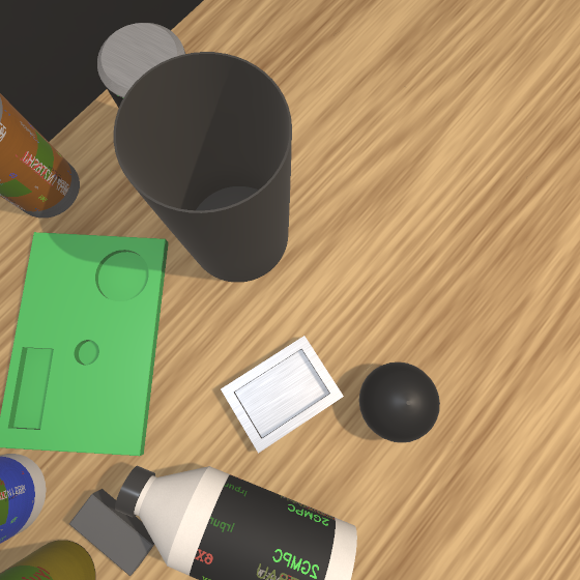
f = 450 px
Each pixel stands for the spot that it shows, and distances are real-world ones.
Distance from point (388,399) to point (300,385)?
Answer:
7.5 cm
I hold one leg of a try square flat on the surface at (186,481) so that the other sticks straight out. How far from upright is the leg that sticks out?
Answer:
63 deg
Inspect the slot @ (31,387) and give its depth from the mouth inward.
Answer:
0.7 cm
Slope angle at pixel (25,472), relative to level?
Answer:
90 deg
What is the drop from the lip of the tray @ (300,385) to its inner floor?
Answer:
0.8 cm
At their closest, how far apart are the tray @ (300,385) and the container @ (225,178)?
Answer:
6.1 cm
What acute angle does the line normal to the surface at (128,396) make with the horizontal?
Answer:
90 deg
